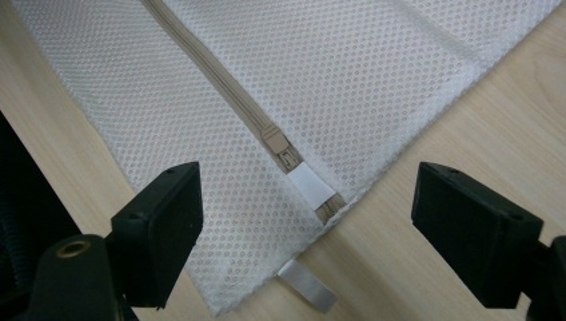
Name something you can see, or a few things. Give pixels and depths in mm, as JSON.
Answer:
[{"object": "beige zipper", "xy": [227, 87], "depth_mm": 176}]

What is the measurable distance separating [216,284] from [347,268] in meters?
0.07

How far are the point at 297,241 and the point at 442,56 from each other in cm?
13.1

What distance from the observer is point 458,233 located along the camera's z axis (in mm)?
76

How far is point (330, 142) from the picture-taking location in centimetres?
16.2

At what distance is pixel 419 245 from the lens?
0.478ft

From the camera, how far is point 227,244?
155 millimetres

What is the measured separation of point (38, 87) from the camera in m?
0.19

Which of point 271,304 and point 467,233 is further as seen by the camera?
point 271,304

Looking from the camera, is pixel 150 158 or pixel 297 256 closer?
pixel 297 256

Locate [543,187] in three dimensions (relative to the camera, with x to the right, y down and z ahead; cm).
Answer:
(13.3, 1.4, 14.6)

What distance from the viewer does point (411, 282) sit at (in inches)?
5.60

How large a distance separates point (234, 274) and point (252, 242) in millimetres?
19

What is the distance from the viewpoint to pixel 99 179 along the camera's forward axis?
172mm

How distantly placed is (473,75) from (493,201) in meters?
0.12

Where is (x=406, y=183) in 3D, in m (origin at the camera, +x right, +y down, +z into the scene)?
(0.066, 0.013, 0.153)

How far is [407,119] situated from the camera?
6.27 inches

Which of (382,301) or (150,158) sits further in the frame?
(150,158)
